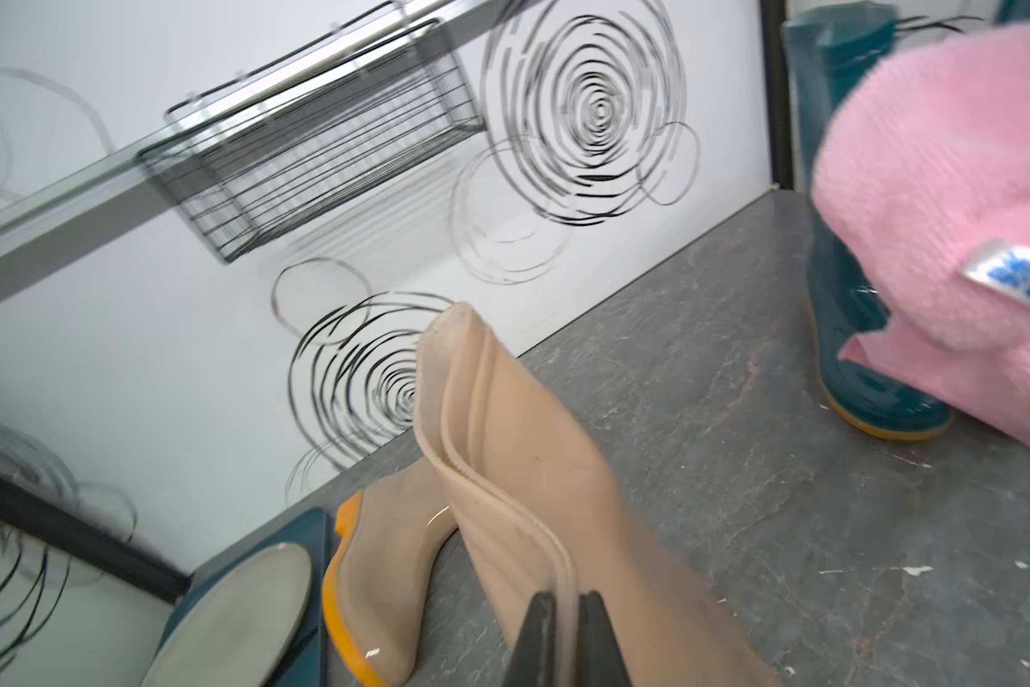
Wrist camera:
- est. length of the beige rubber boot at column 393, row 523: 22 cm
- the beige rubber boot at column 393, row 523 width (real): 9 cm
